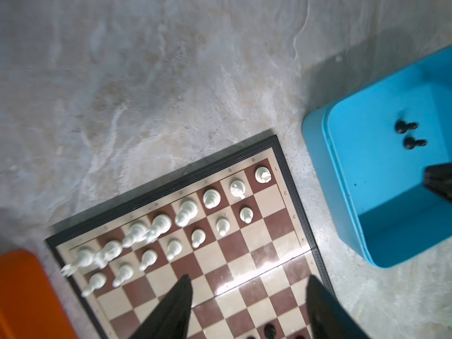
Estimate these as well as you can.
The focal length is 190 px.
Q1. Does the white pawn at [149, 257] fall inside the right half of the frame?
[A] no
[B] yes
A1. [A] no

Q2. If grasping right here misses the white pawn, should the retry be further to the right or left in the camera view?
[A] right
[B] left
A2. [B] left

